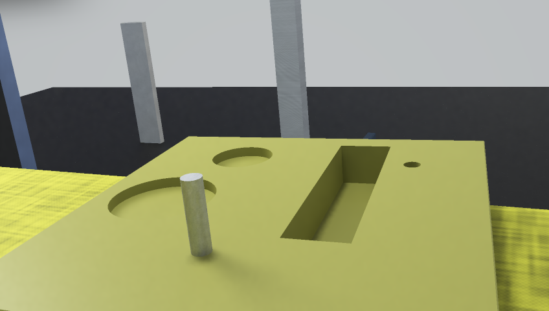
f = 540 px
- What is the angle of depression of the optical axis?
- 18°
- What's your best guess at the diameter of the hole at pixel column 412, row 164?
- 0.9 cm
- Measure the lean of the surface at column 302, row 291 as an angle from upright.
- 90°
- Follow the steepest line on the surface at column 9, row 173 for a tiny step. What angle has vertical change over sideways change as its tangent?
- 0°
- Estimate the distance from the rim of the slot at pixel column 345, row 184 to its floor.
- 2.3 cm
